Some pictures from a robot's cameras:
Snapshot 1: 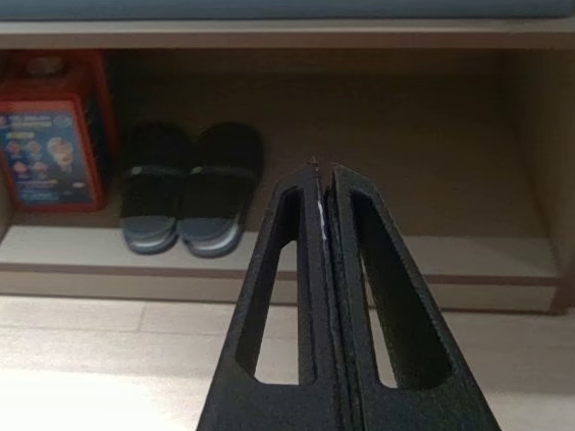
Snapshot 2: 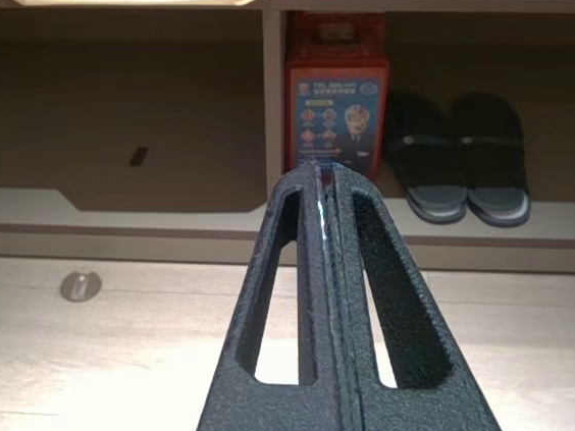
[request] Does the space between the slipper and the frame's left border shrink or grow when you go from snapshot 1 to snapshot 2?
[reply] grow
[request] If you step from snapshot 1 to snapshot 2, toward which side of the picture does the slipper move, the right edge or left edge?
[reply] right edge
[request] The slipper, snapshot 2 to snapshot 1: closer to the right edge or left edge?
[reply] left edge
